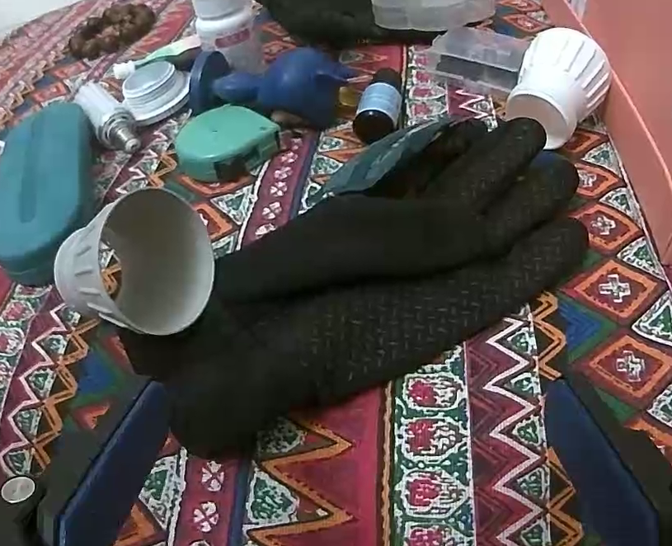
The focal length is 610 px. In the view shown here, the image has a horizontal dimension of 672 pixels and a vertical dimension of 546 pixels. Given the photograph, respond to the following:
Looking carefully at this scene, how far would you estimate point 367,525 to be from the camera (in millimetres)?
163

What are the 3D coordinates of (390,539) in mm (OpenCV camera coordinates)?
(18, 92, 159)

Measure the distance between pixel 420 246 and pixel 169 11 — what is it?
16.73 inches

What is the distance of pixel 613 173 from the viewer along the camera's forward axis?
256 mm

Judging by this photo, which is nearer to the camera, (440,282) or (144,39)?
(440,282)

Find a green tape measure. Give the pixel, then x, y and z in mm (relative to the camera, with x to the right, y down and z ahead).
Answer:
(230, 141), at (-61, -75, 283)

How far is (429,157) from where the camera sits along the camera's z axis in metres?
0.24

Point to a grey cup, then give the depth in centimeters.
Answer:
[138, 259], 21.2 centimeters

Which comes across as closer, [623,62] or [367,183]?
[367,183]

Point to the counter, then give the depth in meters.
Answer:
(451, 510), 0.163 meters

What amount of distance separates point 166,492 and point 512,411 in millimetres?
135

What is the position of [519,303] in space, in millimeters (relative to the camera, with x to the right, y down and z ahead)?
(78, 14, 208)

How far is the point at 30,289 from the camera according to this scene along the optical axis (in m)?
0.25

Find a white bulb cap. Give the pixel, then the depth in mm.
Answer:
(561, 78), 251 mm

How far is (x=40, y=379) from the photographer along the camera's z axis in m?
0.21

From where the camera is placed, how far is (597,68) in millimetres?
252

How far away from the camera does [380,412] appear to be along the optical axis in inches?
7.46

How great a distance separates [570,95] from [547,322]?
0.13 metres

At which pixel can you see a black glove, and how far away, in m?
(370, 277), 0.210 m

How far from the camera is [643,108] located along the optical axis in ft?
0.76

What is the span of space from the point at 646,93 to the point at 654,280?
10.4 cm

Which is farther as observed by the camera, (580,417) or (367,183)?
(367,183)

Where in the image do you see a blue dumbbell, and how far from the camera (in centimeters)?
(285, 82), 28.7 centimeters
